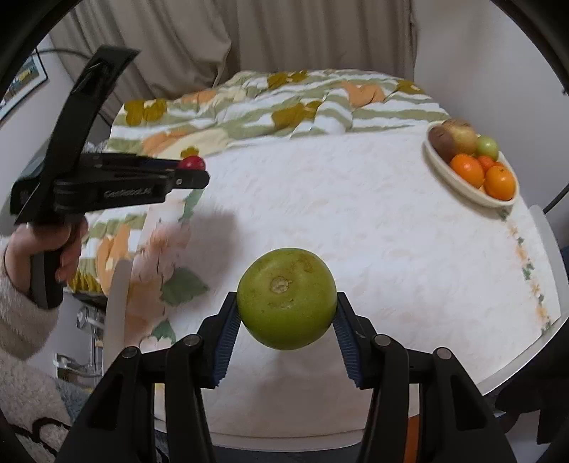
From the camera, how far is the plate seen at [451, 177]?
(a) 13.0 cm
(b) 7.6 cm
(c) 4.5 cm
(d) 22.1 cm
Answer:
d
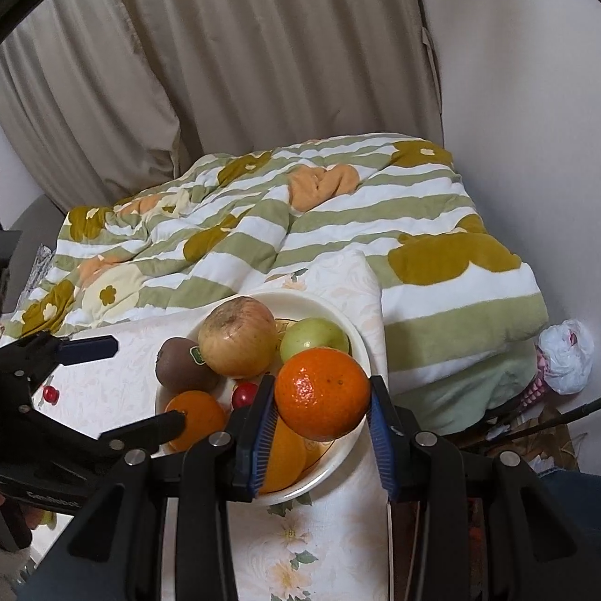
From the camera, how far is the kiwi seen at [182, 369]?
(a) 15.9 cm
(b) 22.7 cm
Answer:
b
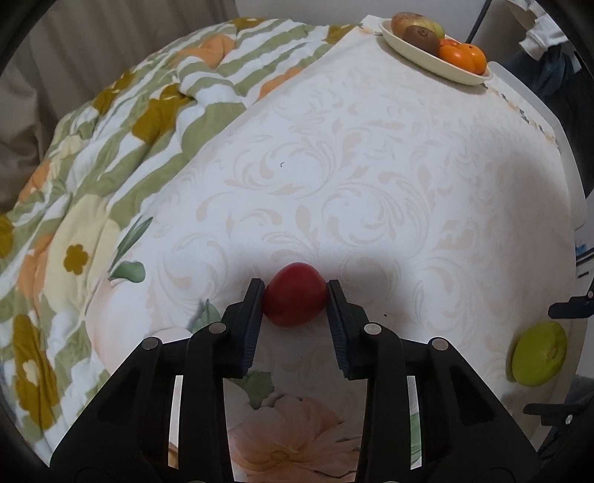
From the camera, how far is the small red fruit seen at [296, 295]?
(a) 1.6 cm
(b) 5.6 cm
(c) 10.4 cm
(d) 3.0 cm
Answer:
c
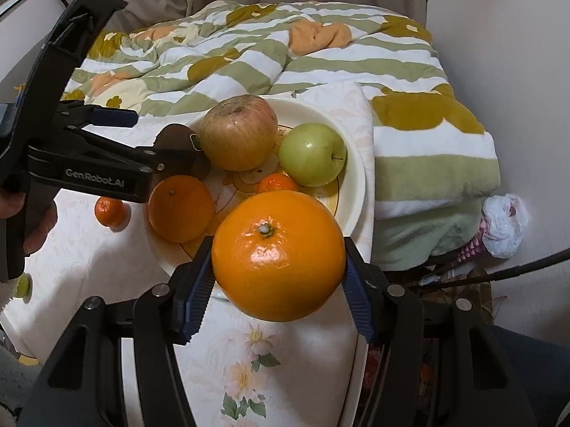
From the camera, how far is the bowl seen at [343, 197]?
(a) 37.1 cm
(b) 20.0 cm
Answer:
b
